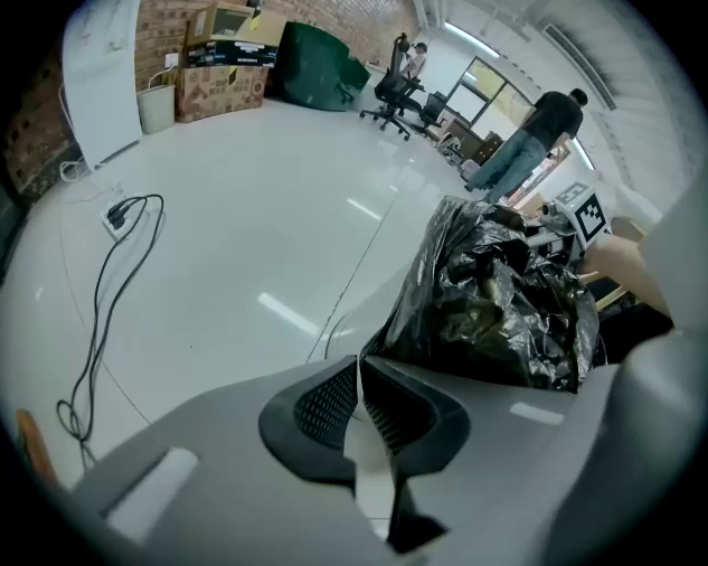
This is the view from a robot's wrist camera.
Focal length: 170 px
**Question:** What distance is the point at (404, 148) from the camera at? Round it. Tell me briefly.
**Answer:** Roughly 140 centimetres from the viewpoint.

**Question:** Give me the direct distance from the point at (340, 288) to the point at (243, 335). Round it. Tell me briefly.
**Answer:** About 22 centimetres.

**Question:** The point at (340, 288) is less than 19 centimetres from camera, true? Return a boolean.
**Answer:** False

